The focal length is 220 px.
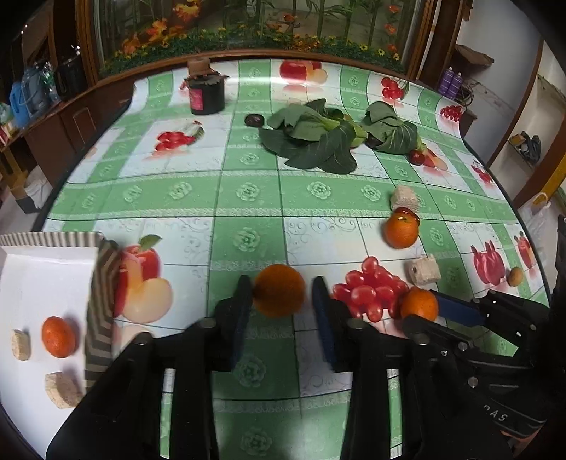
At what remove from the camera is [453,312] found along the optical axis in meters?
0.121

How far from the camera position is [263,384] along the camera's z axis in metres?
0.113

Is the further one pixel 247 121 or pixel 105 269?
pixel 247 121

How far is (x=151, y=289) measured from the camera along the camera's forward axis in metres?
0.140

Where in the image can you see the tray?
(31,268)

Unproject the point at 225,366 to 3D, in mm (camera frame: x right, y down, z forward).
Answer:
(-20, 49, 67)

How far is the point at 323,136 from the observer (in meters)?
0.229

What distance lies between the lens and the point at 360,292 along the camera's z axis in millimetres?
155

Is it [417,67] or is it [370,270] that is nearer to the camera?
[370,270]

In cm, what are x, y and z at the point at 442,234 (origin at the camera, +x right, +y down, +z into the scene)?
(18.1, 0.3, 19.6)

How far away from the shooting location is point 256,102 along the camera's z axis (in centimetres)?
33.0

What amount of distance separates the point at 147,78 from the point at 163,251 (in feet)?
1.353

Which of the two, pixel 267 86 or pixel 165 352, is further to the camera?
pixel 267 86

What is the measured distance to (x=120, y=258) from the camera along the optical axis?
0.150 metres

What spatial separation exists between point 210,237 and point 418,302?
0.166m

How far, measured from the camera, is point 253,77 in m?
0.338

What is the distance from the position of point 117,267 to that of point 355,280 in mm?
193

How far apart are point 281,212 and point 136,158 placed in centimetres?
20.5
